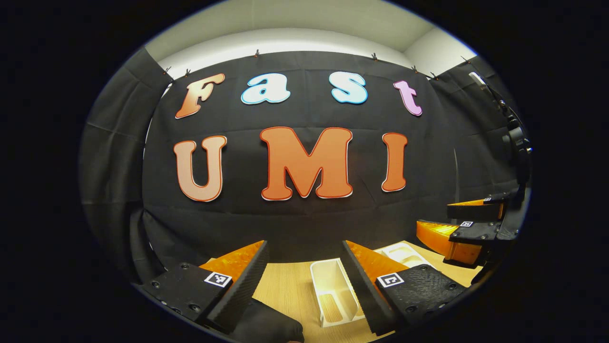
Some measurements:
From this vantage point, how far off is the point at x=296, y=261? In cm, please. approximately 62.1 cm
Relative to the camera, is the point at x=402, y=252 nearer than the wooden table at pixel x=285, y=286? yes
What's the distance to the point at x=298, y=136 from the camera position? In cm, please. approximately 57.7 cm
How far from the camera would you say the point at x=184, y=168 is? In cm, please. approximately 54.9 cm
How far does the camera sit from the point at x=274, y=227? In cm, please. approximately 59.7 cm
The point at x=184, y=168 and the wooden table at pixel x=285, y=286: distance? In cm, please. approximately 72.1 cm
Tell me the distance between the point at x=298, y=136 and the point at x=377, y=223. In cm, please. approximately 57.0 cm
From where this photo was taken, how far away is the point at x=377, y=223? In cm, please. approximately 62.8 cm
